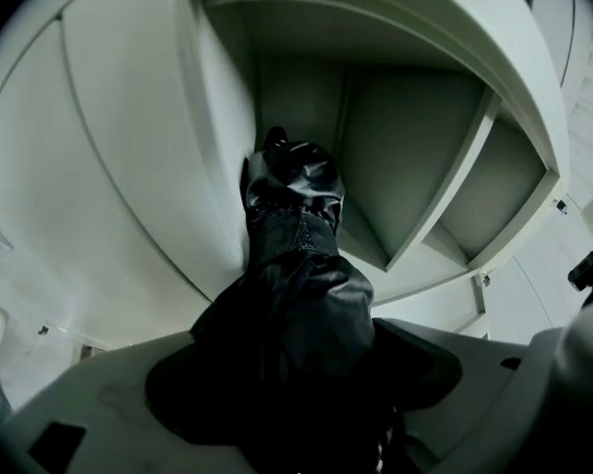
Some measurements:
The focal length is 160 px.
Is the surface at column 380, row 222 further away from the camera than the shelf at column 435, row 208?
yes

